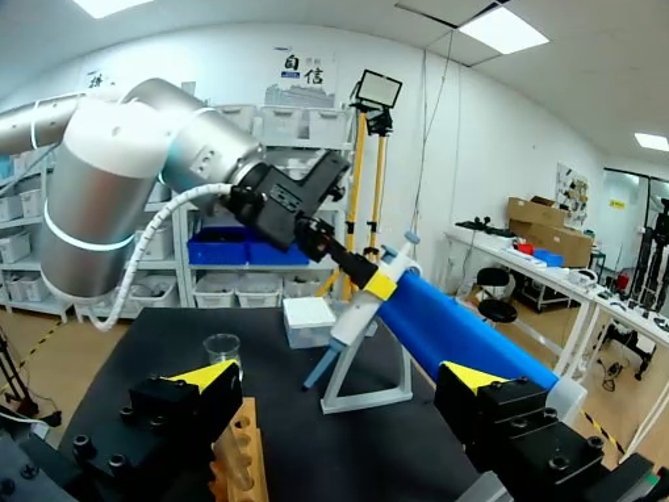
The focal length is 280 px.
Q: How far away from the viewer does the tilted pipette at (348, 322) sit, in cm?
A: It's roughly 30.8 cm from the lens.
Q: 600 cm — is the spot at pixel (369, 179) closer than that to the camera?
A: Yes
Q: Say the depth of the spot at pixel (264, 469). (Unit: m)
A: 0.283 m or so.
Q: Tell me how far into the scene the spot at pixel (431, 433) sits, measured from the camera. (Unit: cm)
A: Maybe 35.5 cm.
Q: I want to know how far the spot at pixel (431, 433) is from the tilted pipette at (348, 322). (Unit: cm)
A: About 25.6 cm, straight-line.
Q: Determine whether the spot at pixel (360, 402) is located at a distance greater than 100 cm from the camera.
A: No
